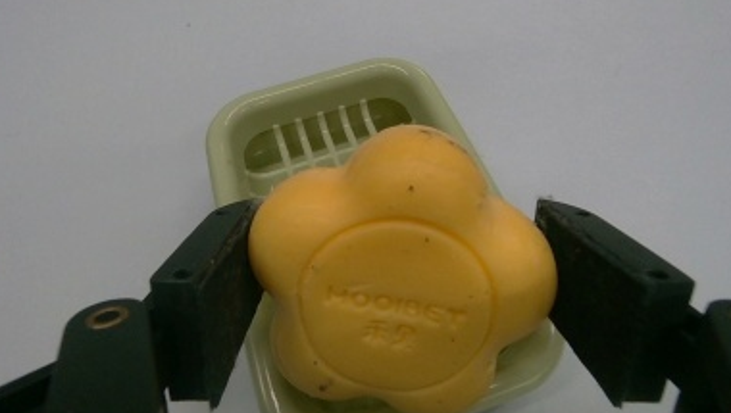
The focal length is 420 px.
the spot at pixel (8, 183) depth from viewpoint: 173 millimeters.
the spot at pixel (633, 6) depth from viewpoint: 214 millimeters.
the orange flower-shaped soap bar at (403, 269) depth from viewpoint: 74 millimeters.
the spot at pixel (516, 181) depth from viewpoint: 169 millimeters.
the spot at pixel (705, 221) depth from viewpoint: 159 millimeters.
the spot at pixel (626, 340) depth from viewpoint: 71 millimeters.
